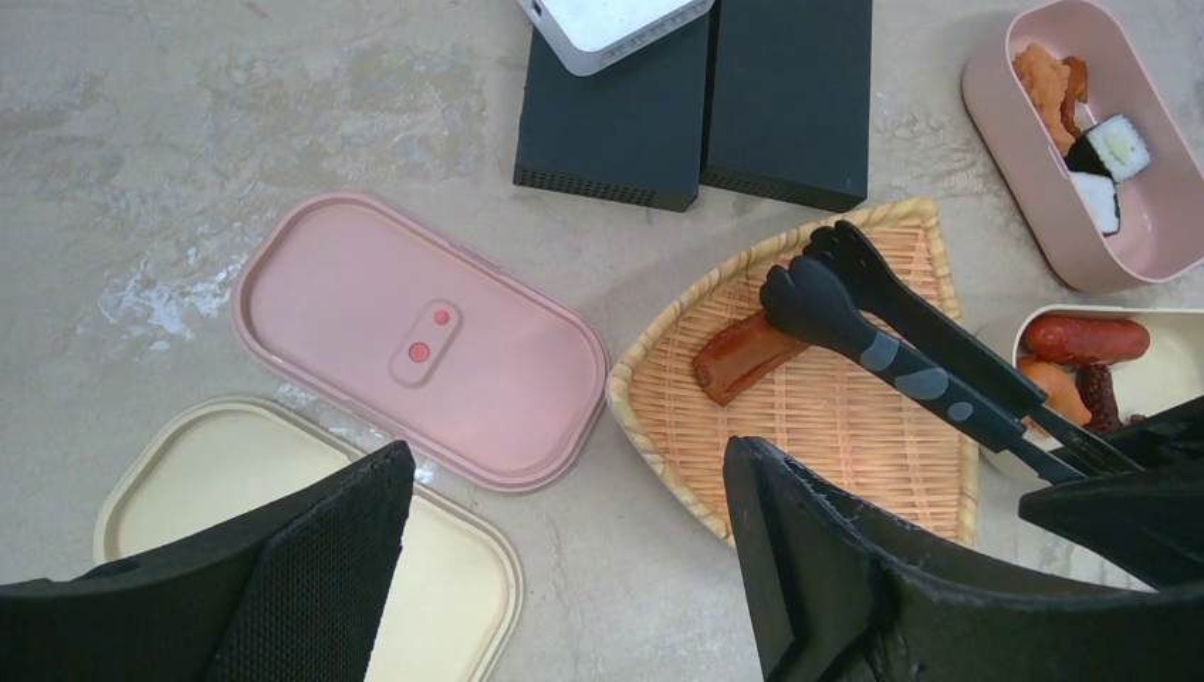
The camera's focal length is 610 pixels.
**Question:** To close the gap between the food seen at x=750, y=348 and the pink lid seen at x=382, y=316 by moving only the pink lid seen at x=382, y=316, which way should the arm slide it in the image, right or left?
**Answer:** Right

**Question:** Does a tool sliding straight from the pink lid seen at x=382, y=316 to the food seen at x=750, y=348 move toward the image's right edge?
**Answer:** Yes

